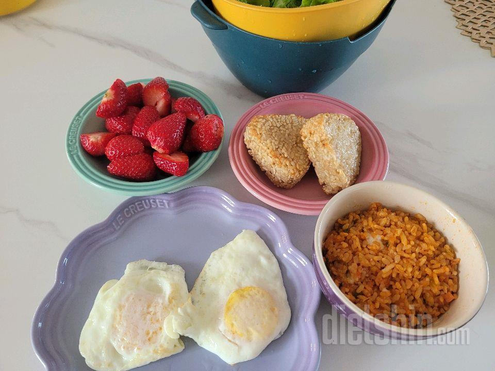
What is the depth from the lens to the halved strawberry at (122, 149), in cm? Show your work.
Opposite edges: (104, 153), (142, 142)
Real size across the view ≈ 3.9 cm
Size in pixels = √((142 - 104)² + (153 - 142)²) = 40 px
Focal length ≈ 400 px
Depth = focal length × real size / size in pixels = 400 × 3.9 / 40 = 39.0 cm
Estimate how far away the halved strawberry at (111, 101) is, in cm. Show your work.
Opposite edges: (121, 79), (101, 118)
Real size across the view ≈ 4.5 cm
Size in pixels = √((121 - 101)² + (118 - 79)²) = 44 px
Depth = focal length × real size / size in pixels = 400 × 4.5 / 44 = 40.9 cm
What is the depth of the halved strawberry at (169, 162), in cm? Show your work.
Opposite edges: (154, 161), (189, 161)
Real size across the view ≈ 3.4 cm
Size in pixels = 189 - 154 = 35 px
Depth = focal length × real size / size in pixels = 400 × 3.4 / 35 = 38.9 cm
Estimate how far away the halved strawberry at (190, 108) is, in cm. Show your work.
Opposite edges: (174, 100), (205, 115)
Real size across the view ≈ 3.6 cm
Size in pixels = √((205 - 174)² + (115 - 100)²) = 34 px
Depth = focal length × real size / size in pixels = 400 × 3.6 / 34 = 42.4 cm
